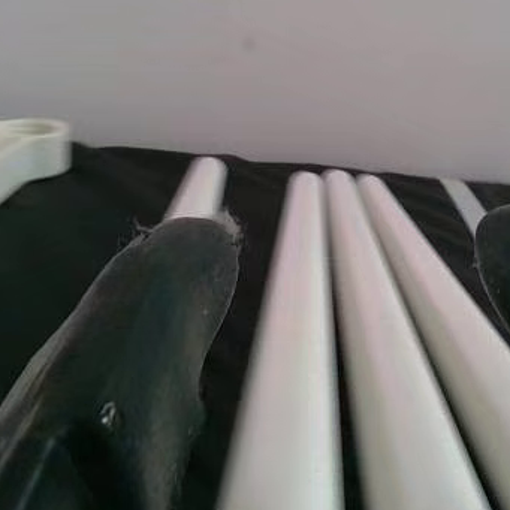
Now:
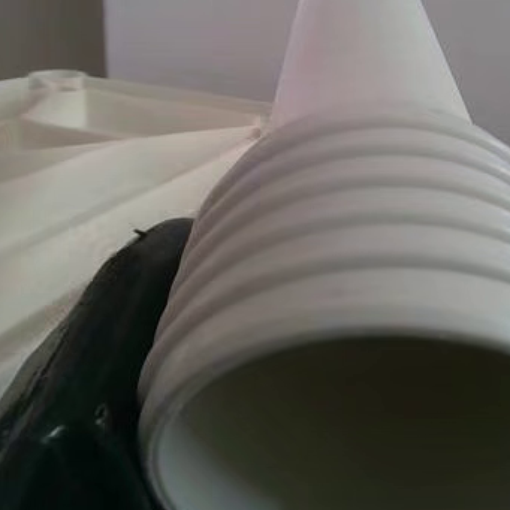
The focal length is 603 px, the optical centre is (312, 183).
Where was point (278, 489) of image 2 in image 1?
out of view
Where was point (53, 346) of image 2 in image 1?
on the gripper
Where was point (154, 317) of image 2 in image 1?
on the gripper
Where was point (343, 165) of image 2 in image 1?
out of view
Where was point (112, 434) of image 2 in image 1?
on the gripper
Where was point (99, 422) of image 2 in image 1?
on the gripper
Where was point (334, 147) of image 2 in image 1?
out of view
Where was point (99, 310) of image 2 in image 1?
on the gripper
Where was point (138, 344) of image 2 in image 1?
on the gripper
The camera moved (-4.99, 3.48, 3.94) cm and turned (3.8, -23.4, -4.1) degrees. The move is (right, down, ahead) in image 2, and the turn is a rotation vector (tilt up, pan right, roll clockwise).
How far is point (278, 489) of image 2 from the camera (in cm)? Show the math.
Match in image 1: out of view, so can't triangulate
Depth by eye ≈ 6.5 cm
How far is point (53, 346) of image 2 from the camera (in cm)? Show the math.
Match in image 1: it moves with the camera, so can't triangulate
Depth by eye ≈ 6.3 cm
